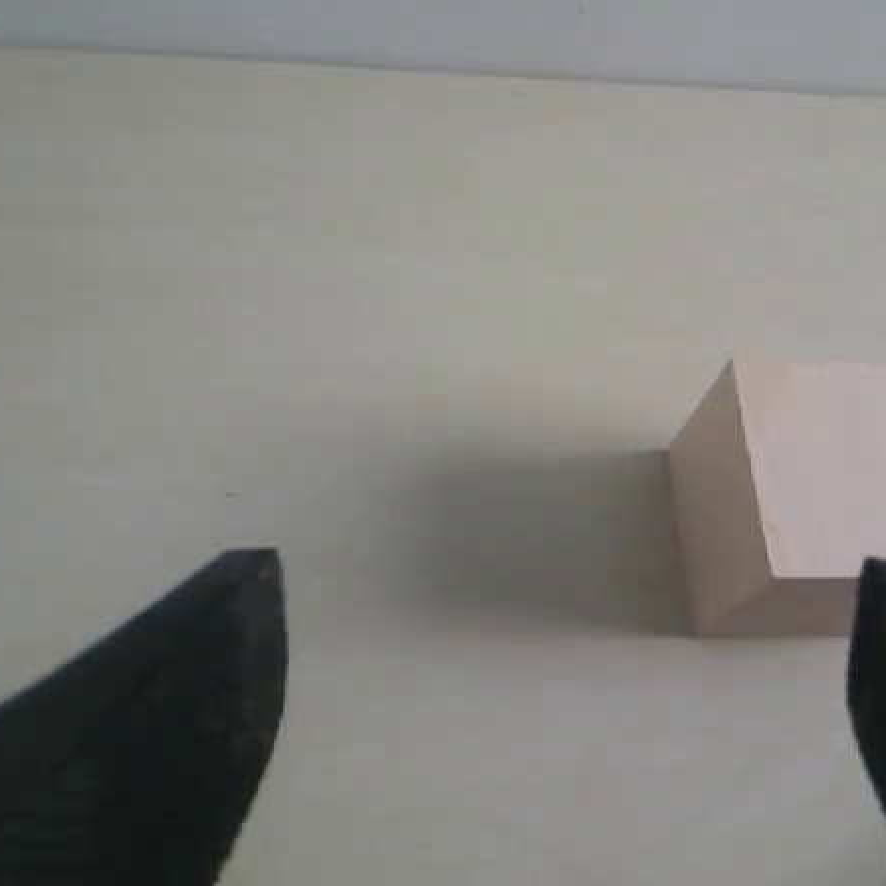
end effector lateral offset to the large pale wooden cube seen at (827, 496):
right 3.3 inches
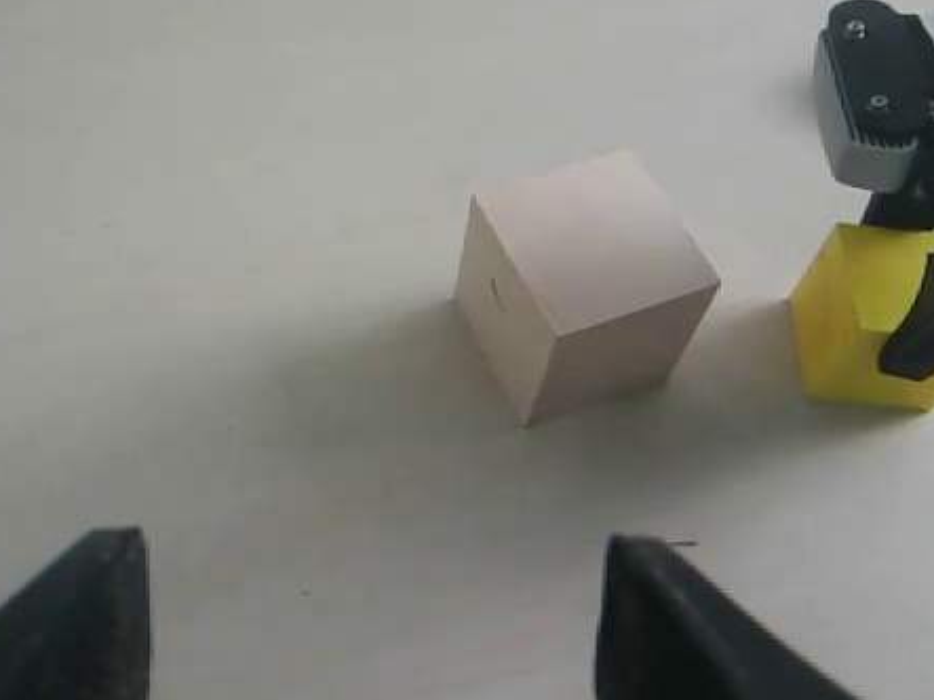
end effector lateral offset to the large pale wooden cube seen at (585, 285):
right 3.3 inches
